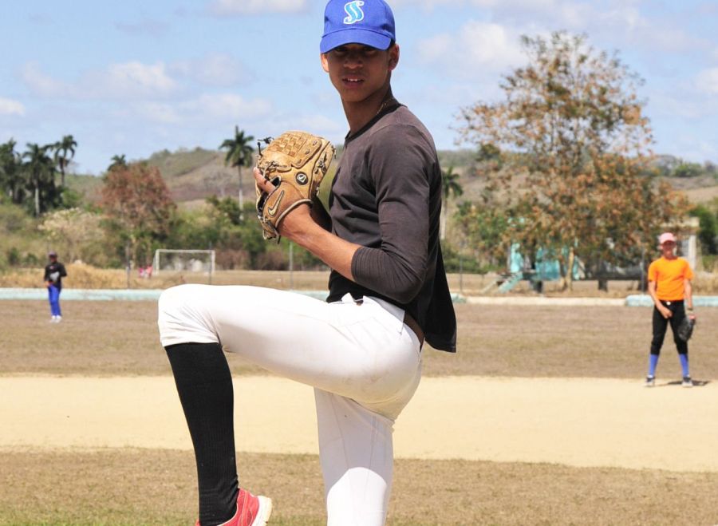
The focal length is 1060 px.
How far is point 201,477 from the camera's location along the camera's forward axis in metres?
3.17

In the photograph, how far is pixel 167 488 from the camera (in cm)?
737

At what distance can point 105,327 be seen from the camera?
74.3ft

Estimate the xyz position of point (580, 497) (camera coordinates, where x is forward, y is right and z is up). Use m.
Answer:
(7.30, 1.52, -1.61)

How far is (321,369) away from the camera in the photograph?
3199mm

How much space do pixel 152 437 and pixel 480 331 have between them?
13.8m

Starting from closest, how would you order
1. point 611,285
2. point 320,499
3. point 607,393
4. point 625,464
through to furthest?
point 320,499
point 625,464
point 607,393
point 611,285

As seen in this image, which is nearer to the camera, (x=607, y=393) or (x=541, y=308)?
(x=607, y=393)

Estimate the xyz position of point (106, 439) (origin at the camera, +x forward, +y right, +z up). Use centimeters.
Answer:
(959, -228, -159)

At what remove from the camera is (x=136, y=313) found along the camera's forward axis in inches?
1077

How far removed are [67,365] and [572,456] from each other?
9.11 meters

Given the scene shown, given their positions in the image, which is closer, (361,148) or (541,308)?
(361,148)

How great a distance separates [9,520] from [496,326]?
1894 centimetres

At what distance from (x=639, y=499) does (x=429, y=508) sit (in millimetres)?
1499

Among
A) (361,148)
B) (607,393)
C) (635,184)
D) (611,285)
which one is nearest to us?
(361,148)

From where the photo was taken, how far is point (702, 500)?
728 cm

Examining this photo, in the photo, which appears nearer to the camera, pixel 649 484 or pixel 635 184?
pixel 649 484

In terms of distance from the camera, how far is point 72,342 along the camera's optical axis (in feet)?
63.1

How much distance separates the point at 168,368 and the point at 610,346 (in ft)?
28.5

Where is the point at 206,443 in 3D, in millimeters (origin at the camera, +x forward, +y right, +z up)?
(3166, -455, -536)

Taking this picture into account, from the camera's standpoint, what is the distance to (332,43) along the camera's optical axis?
135 inches

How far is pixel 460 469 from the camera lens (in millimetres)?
8312

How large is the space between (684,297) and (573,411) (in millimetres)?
3103
